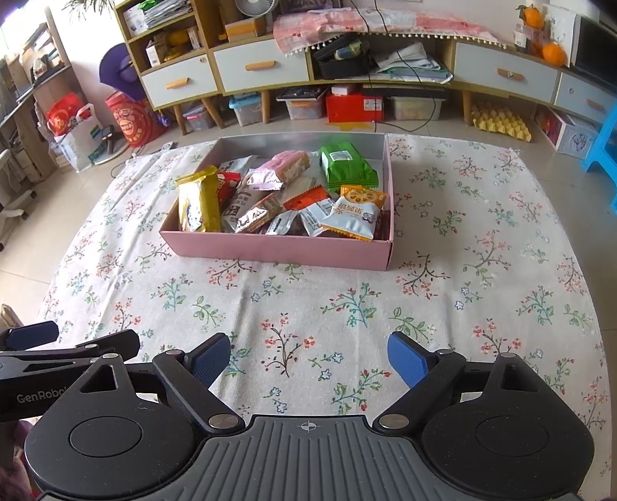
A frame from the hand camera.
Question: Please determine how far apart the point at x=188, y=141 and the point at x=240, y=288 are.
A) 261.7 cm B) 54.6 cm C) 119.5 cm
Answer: C) 119.5 cm

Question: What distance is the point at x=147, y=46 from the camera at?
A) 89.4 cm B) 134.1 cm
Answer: A) 89.4 cm

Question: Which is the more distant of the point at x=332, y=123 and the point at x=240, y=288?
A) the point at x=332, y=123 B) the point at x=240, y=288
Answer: A) the point at x=332, y=123

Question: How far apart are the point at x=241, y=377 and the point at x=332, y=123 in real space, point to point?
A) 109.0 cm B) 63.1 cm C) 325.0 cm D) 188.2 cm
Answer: A) 109.0 cm

